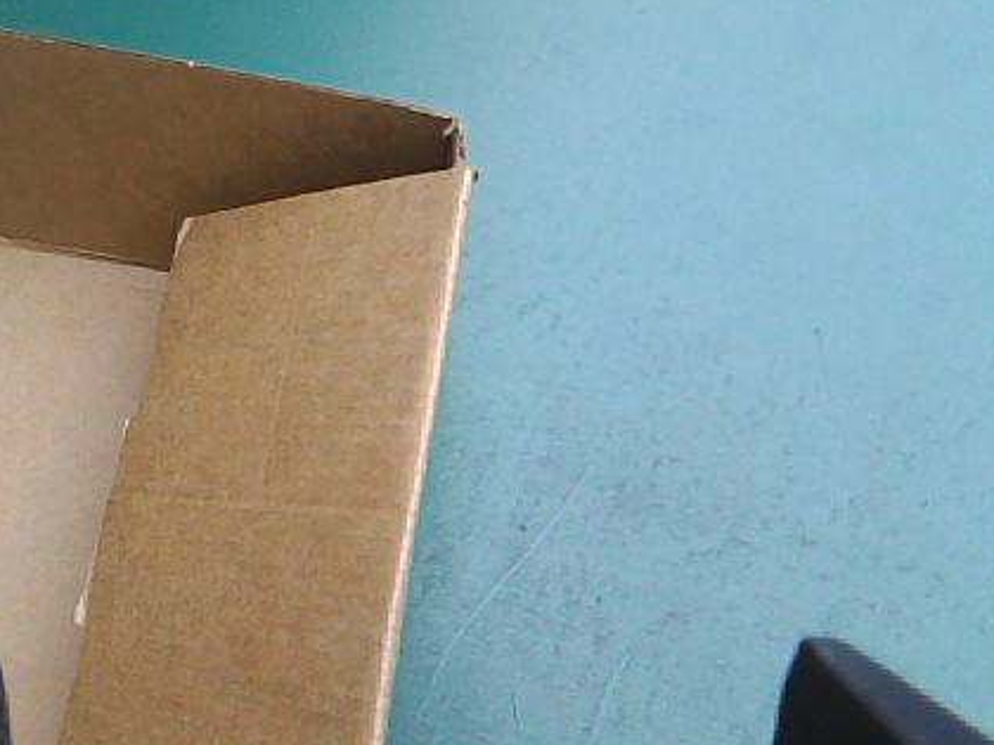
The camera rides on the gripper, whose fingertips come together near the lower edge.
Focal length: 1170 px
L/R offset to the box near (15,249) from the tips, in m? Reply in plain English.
0.121 m left, roughly.

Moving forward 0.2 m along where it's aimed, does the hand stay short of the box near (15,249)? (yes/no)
Yes

